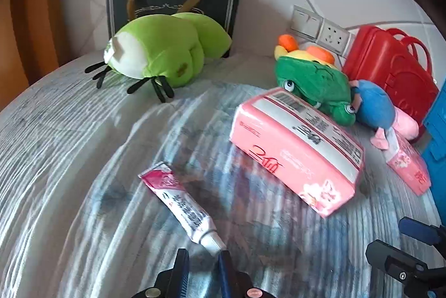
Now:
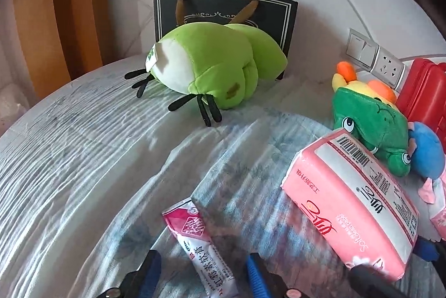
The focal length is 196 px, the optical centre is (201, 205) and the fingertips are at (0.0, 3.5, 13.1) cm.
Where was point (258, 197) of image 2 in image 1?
[213, 150]
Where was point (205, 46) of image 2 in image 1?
[156, 35]
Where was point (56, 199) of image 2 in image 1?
[37, 183]
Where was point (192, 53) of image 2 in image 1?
[145, 42]
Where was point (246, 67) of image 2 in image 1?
[193, 49]
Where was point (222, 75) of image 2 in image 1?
[172, 57]
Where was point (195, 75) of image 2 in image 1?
[148, 61]
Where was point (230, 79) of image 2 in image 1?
[179, 60]
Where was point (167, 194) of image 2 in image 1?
[135, 156]
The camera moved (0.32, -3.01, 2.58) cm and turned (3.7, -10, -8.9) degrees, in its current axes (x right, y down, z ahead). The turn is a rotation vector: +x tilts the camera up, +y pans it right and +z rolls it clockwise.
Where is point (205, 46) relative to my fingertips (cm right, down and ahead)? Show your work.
In image 1: (156, 35)
Lens distortion: too large to triangulate
Estimated depth ≈ 15.6 cm
Right of the camera ≈ 0.4 cm
Down from the camera ≈ -16.6 cm
Offset = (right, down, depth) − fingertips = (0.4, -16.6, 15.6) − (0.0, 3.5, 13.1) = (0.4, -20.1, 2.5) cm
Is that point where the fingertips would close? no
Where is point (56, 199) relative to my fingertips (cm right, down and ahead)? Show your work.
In image 1: (37, 183)
Lens distortion: too large to triangulate
Estimated depth ≈ 14.8 cm
Right of the camera ≈ -13.7 cm
Down from the camera ≈ -0.5 cm
Offset = (right, down, depth) − fingertips = (-13.7, -0.5, 14.8) − (0.0, 3.5, 13.1) = (-13.7, -4.0, 1.7) cm
Is that point where the fingertips would close? no
